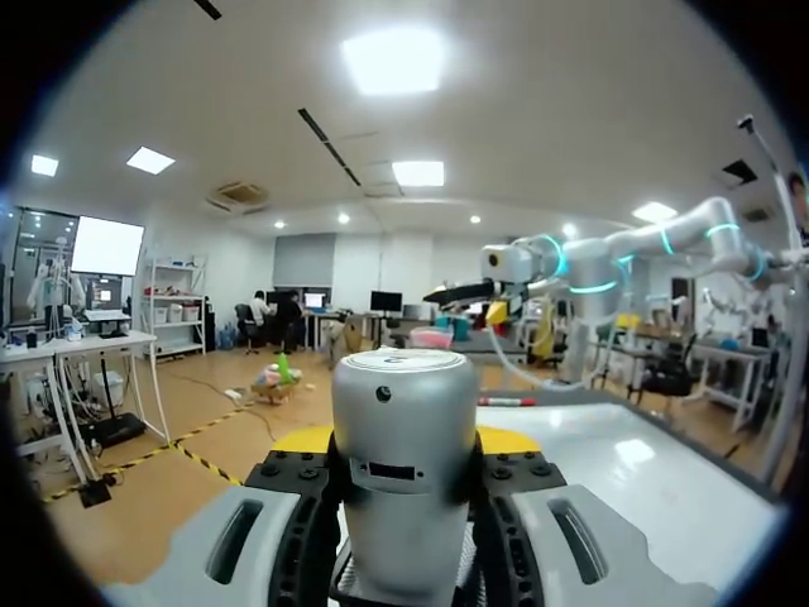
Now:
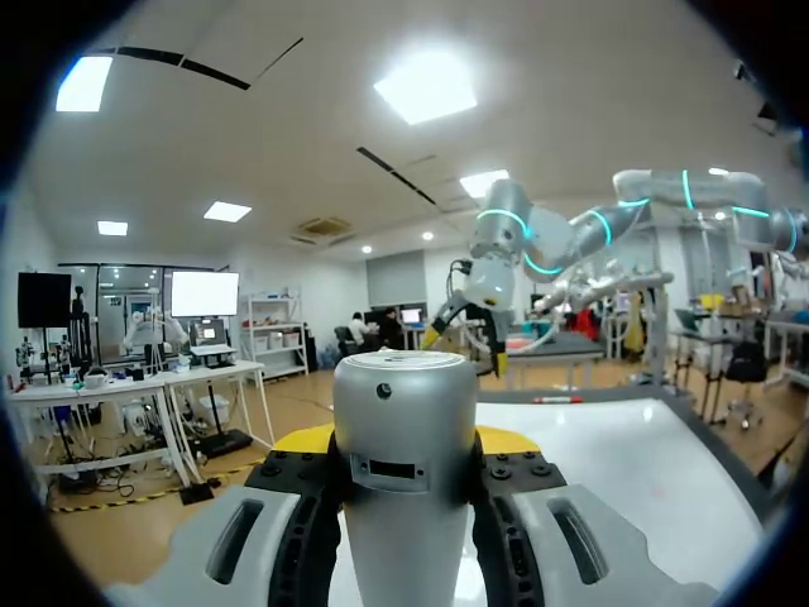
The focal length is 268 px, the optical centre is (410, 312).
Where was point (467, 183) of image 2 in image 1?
[398, 169]
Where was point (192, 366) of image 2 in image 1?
[86, 333]
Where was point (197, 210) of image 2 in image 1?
[121, 155]
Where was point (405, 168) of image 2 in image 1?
[340, 141]
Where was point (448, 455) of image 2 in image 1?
on the gripper
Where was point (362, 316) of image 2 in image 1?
[264, 295]
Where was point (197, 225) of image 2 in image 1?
[117, 172]
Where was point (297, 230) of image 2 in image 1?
[214, 193]
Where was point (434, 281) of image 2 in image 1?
[341, 267]
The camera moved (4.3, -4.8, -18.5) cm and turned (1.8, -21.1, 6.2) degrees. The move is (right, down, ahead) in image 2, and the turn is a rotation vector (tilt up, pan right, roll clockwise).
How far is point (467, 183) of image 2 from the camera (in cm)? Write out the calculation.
Match in image 1: (398, 169)
Lens distortion: too large to triangulate
Estimated depth ≈ 304.1 cm
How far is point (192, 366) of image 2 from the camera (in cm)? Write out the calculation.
Match in image 1: (86, 333)
Lens distortion: too large to triangulate
Estimated depth ≈ 153.6 cm
